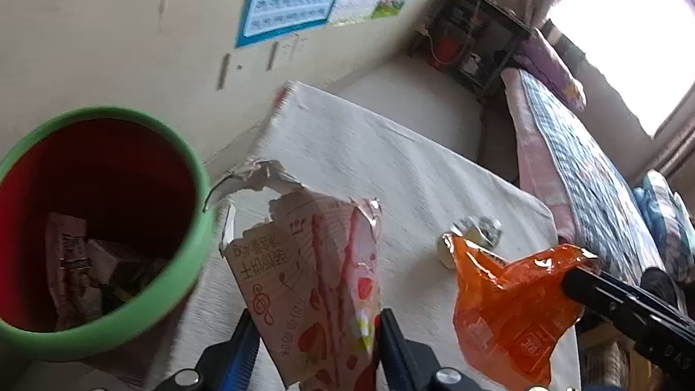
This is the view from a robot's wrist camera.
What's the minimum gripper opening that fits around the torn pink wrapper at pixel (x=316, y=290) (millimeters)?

Best guess: 48 mm.

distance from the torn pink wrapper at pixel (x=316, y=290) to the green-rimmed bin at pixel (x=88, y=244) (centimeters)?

Just about 34.3 cm.

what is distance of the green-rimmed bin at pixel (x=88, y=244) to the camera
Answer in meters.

0.306 m.

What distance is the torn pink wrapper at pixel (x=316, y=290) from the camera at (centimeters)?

Roughly 10.5 cm from the viewpoint.

